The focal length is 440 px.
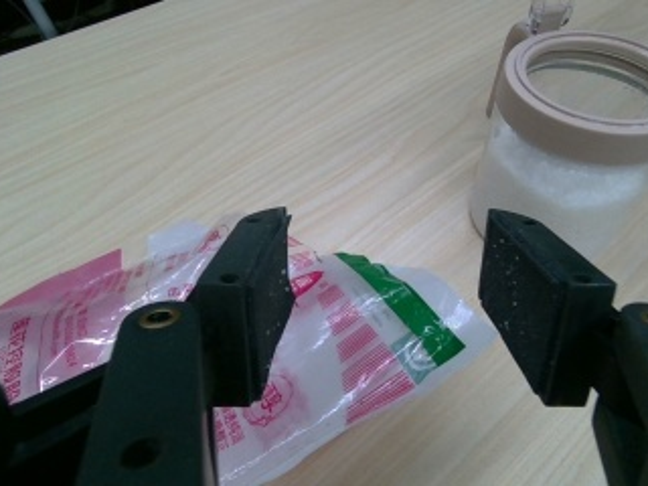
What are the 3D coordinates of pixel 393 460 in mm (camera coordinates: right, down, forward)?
(29, 91, 182)

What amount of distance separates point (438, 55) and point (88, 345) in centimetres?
33.5

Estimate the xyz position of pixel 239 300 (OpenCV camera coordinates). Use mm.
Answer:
(-14, 10, 76)

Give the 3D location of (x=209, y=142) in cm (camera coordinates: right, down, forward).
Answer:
(-8.0, -7.1, 31.8)

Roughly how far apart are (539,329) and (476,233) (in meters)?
0.176

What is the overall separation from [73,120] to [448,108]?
0.930 ft

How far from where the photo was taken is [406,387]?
5.89 inches

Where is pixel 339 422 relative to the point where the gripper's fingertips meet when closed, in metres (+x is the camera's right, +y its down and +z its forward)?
(-0.013, 0.059, 0.039)

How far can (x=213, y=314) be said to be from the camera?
0.077m

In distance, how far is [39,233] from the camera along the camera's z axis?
0.278 meters

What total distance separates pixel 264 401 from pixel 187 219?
14.7 centimetres

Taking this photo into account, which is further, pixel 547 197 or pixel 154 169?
pixel 154 169

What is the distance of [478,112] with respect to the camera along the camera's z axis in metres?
0.317

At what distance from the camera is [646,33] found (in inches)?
14.45

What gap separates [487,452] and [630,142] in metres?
0.137

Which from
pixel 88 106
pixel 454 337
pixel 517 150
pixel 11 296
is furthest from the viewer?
pixel 88 106

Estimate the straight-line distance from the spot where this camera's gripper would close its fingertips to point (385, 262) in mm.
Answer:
133

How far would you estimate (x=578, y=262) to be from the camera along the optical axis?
8.0 centimetres

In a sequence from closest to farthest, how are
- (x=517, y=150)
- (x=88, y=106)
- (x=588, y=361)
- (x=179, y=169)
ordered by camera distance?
(x=588, y=361) < (x=517, y=150) < (x=179, y=169) < (x=88, y=106)

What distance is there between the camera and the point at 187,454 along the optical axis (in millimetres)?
49

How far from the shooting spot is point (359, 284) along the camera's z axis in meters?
0.186

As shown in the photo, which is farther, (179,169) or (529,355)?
(179,169)

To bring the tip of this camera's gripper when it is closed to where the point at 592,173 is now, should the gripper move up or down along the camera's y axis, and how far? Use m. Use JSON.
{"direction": "up", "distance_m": 0.031}

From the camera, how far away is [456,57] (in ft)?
1.191

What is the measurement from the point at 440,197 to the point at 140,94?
25.5 centimetres

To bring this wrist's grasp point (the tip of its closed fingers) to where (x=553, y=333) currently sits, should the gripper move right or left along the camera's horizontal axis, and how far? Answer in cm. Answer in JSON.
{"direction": "right", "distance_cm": 2.3}

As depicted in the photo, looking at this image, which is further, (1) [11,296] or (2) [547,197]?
(1) [11,296]
